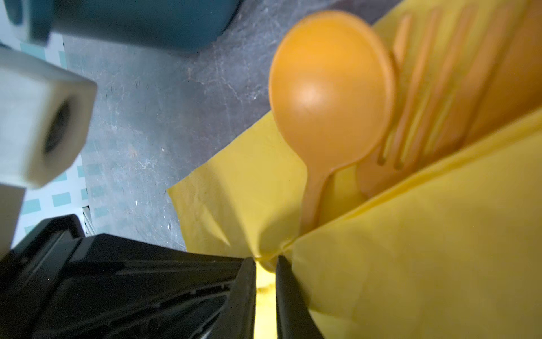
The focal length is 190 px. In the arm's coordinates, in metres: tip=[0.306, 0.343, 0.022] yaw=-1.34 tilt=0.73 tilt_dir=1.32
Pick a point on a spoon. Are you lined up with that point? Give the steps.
Spoon: pixel (332, 74)
Going straight down, the gripper lands at: (269, 265)
Error right in the image ≈ 0.032 m
Error up in the image ≈ 0.080 m
Image right, in the arm's axes = (cos(yaw), sin(yaw)) = (cos(-1.34), sin(-1.34)) = (0.229, -0.973)
Image up, in the arm's axes = (-sin(yaw), cos(yaw)) = (0.973, 0.229)
Move = error right · image right + error up · image up = 0.032 · (0.229, -0.973) + 0.080 · (0.973, 0.229) = (0.085, -0.013) m
Goal = tip + move = (0.306, 0.343) + (0.085, -0.013) = (0.391, 0.330) m
Length of the move = √(0.085² + (-0.013)²) = 0.086 m
Lined up (within 0.02 m)? 0.086 ≥ 0.02, so no
